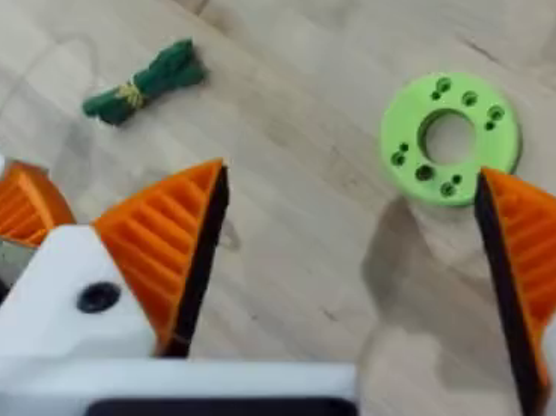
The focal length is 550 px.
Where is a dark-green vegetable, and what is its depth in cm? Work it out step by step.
Position in the image: (146, 82)
Edges: (86, 115), (198, 57)
Size in pixels = √((198 − 86)² + (115 − 57)²) = 126 px
True size ≈ 10.0 cm
Distance = focal length × true size ÷ size in pixels = 550 × 10.0 ÷ 126 = 43.7 cm
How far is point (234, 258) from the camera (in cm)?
41.2
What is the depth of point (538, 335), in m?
0.15
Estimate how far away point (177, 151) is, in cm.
43.9
